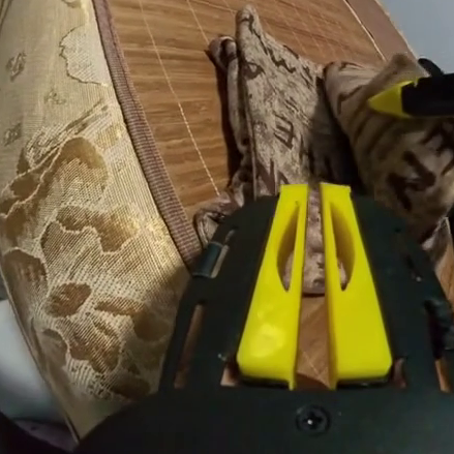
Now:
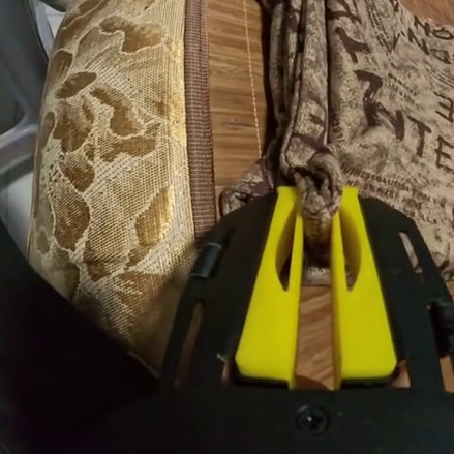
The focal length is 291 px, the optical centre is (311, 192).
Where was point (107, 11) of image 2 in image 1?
[56, 200]
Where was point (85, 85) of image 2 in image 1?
[83, 300]
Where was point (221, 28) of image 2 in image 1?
[188, 184]
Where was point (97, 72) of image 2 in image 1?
[90, 283]
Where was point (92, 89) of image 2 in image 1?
[96, 304]
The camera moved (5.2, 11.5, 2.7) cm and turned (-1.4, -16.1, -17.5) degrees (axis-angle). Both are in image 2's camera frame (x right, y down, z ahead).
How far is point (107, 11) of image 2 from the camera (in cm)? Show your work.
Match in image 1: (56, 200)
Lens distortion: too large to triangulate
Depth ≈ 19.7 cm
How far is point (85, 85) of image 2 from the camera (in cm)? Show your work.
Match in image 1: (83, 300)
Lens distortion: too large to triangulate
Depth ≈ 18.4 cm
